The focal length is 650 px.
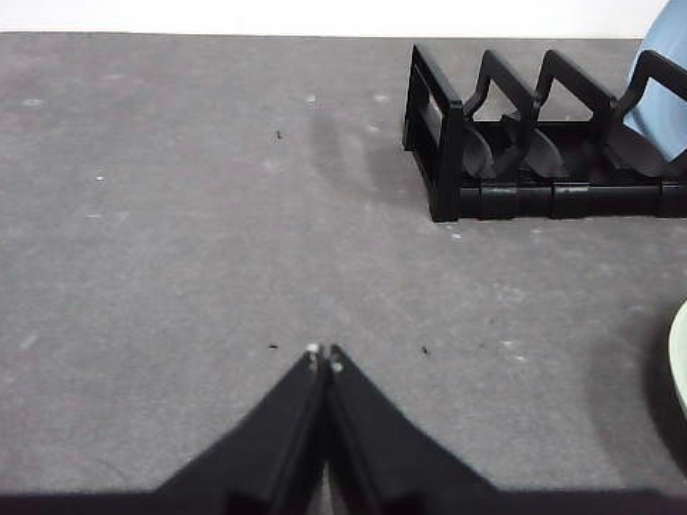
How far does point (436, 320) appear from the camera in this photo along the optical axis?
0.33 m

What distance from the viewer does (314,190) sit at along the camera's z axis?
1.427 feet

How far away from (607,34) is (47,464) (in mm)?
763

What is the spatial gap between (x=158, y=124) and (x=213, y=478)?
1.546ft

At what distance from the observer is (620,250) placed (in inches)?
15.45

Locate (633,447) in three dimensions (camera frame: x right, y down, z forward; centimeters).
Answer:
(11.7, 7.7, 27.0)

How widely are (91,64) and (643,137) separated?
0.50 metres

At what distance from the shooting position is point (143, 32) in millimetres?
725

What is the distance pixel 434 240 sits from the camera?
0.39 meters

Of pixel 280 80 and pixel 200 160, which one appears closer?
pixel 200 160

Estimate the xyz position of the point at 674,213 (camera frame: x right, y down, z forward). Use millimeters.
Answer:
(215, -29, 429)

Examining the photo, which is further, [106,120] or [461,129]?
[106,120]

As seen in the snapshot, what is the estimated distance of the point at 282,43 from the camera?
2.331ft

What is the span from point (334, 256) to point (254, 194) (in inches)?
3.41

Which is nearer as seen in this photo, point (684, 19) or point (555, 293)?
point (555, 293)

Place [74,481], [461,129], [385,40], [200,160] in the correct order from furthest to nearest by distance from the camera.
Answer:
1. [385,40]
2. [200,160]
3. [461,129]
4. [74,481]

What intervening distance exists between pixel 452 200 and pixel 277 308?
14.1 cm

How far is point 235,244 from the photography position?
37.7 centimetres

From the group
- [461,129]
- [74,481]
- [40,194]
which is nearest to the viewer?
[74,481]

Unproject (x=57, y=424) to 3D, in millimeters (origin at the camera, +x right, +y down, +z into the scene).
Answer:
(-116, 68, 263)

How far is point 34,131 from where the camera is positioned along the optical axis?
1.607ft

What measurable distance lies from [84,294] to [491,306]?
0.21 meters

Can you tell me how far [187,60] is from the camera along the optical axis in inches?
25.42
